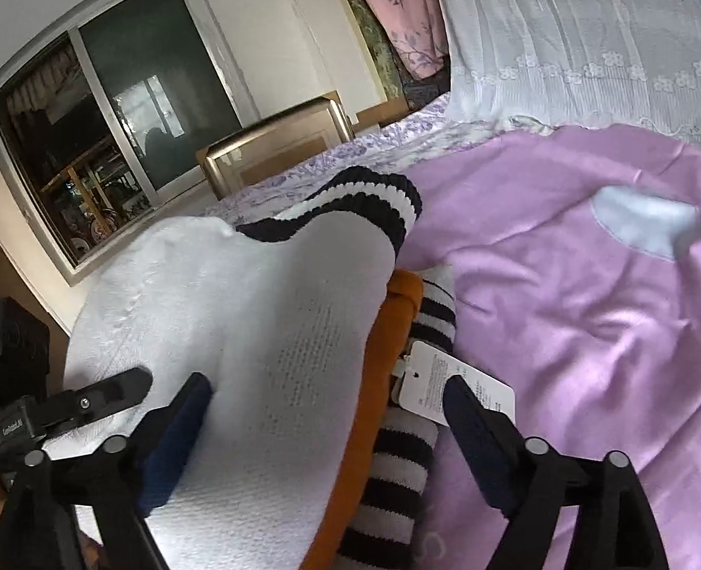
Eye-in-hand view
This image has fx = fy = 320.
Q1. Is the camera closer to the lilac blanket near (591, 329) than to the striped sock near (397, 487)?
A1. No

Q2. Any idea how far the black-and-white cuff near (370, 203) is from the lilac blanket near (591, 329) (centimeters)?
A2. Around 19.0 centimeters

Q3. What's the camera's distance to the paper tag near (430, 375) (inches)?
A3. Around 6.9 inches

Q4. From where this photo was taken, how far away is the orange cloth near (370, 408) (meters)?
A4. Around 0.141 meters

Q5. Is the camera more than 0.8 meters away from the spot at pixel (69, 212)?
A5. Yes

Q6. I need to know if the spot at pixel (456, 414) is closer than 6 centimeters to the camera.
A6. No

